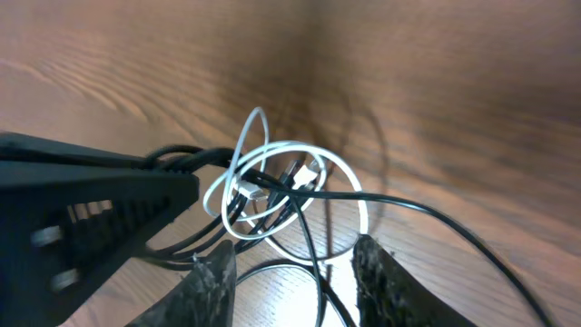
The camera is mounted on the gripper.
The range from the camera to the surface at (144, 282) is 303 millimetres.
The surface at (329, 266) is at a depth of 219 millimetres.
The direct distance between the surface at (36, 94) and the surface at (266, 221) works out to 439 millimetres.
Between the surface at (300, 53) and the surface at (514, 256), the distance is 206 millimetres.
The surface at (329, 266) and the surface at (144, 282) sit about 203 millimetres from each other.
